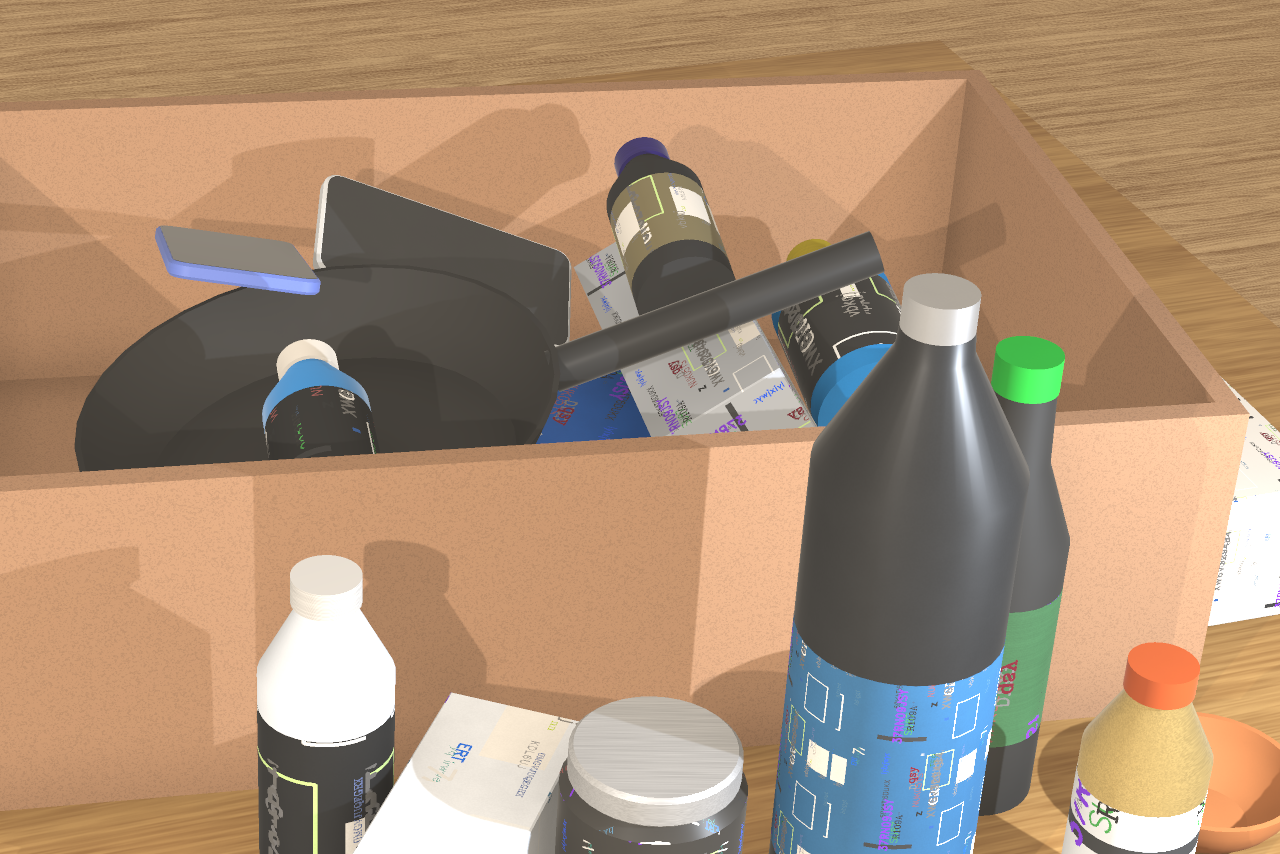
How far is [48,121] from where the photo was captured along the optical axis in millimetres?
1493

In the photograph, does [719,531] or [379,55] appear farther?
[379,55]

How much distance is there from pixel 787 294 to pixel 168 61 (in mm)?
2634

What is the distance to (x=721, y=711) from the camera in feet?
4.274

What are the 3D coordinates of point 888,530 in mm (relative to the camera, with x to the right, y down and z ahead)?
(97, 40, 1068)

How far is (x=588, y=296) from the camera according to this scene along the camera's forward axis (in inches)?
59.37

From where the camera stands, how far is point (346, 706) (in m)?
1.140

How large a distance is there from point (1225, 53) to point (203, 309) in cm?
293.0

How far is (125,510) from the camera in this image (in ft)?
3.861

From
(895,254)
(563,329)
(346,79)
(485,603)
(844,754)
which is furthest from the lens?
(346,79)

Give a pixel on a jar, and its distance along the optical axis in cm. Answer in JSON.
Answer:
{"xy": [652, 782], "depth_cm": 112.9}

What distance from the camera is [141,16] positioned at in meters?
3.979

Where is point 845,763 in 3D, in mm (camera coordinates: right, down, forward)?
(84, 138, 1129)

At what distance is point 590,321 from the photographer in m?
1.630

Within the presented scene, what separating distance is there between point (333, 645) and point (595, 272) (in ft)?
1.438

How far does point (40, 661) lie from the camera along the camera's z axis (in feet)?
3.960

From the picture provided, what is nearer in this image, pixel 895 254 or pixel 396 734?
pixel 396 734

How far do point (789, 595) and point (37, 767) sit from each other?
0.351 meters
